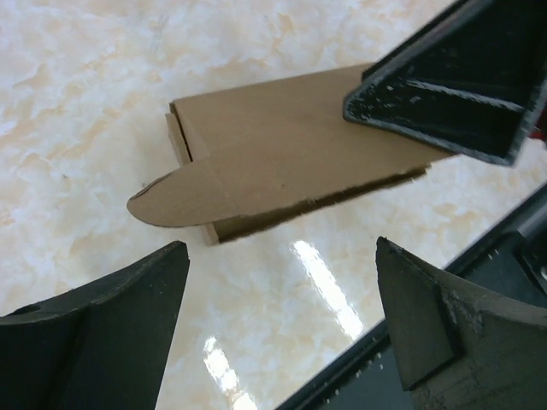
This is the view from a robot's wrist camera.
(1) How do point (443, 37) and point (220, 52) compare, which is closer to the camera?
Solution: point (443, 37)
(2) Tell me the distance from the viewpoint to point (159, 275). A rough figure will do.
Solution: ~12 centimetres
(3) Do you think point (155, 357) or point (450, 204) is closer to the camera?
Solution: point (155, 357)
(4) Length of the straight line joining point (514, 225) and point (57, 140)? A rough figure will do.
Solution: ~43 centimetres
